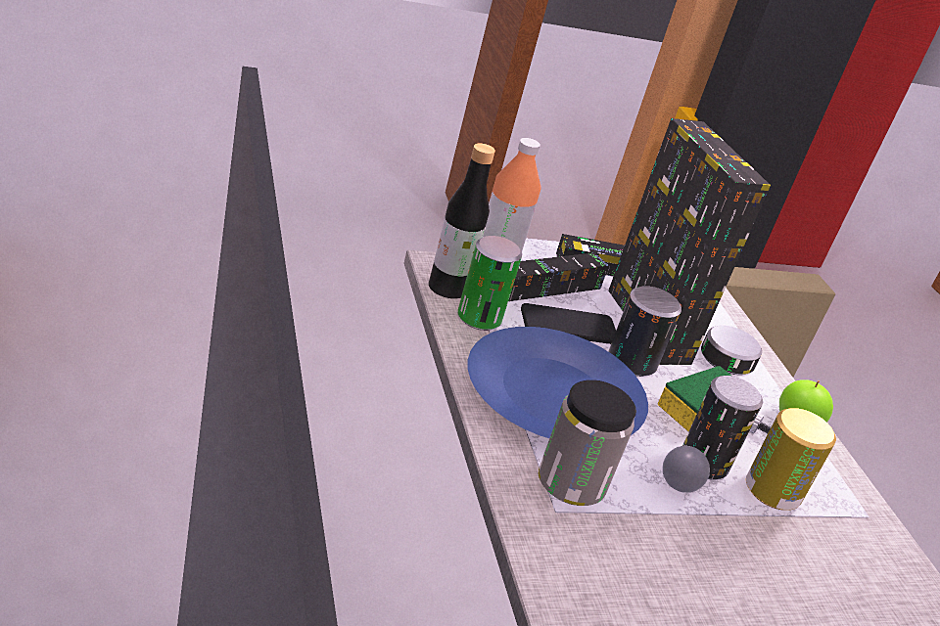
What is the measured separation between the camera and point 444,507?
247.7 centimetres

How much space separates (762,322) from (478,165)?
157.1cm

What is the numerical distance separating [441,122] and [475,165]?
309.0 cm

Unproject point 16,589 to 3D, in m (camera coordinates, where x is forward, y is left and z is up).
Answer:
(2.010, 0.893, -0.544)

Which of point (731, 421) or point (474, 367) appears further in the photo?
point (474, 367)

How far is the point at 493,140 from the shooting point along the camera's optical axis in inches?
134.09

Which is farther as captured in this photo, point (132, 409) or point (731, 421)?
point (132, 409)

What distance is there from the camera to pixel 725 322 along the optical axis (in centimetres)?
163.1

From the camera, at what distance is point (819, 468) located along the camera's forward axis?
1.237 meters

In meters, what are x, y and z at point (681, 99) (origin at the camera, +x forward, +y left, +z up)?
(3.374, -0.696, 0.706)

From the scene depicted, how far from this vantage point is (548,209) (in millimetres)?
3966

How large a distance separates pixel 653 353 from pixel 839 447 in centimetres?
28.9

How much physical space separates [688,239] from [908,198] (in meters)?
4.053

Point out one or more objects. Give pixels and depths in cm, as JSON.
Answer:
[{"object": "bottle", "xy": [462, 226], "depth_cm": 143.7}, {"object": "can", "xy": [790, 459], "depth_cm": 122.6}]

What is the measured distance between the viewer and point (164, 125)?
380.0 cm

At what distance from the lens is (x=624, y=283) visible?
158.0 centimetres

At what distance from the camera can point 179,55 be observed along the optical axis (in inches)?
172.32

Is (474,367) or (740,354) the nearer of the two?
(474,367)
